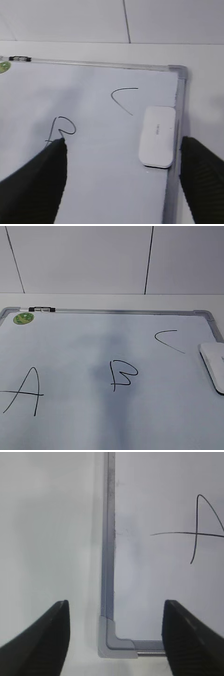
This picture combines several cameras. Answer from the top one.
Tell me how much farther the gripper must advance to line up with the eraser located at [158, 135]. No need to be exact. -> 27 cm
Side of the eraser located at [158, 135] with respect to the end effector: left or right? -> right
